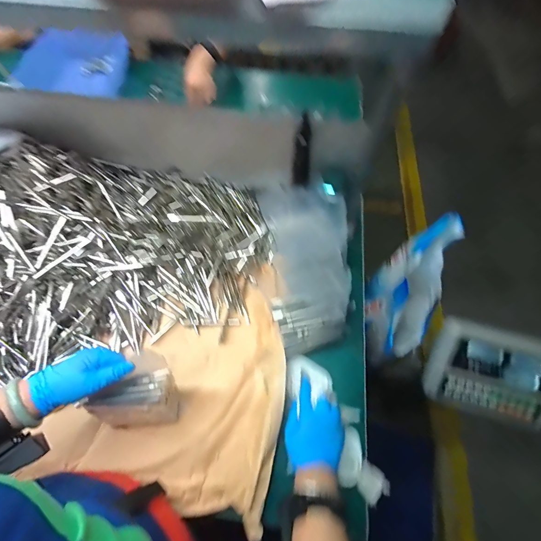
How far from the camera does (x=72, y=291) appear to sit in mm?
560

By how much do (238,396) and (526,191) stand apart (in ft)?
7.980

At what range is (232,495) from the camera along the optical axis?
44.1cm

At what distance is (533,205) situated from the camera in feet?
6.402

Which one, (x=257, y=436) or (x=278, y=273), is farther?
(x=278, y=273)

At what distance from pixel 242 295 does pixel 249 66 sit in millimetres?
938

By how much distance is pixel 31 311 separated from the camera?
0.539 metres

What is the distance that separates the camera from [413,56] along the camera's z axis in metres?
2.081

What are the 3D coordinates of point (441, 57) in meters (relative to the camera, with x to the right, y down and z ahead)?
(1.247, -1.553, 2.121)

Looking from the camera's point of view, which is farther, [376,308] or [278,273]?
[376,308]

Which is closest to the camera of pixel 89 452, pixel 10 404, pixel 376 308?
pixel 10 404

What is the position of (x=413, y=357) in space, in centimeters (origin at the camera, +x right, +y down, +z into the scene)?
(59.5, 36.5, 121.3)

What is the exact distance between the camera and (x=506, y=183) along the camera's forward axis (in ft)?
6.761

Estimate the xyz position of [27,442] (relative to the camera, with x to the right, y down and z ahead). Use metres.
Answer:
(-0.293, 0.207, 0.351)

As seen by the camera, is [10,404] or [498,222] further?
[498,222]

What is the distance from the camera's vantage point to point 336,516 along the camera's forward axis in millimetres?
354

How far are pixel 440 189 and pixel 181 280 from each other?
2389 mm

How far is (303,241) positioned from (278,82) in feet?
2.836

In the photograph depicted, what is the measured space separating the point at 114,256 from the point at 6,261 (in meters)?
0.178

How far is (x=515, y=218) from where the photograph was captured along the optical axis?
6.633ft

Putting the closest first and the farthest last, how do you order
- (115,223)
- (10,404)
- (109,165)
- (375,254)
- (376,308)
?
(10,404), (115,223), (109,165), (376,308), (375,254)

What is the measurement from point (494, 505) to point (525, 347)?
123.7 centimetres

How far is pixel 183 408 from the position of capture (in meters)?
0.504
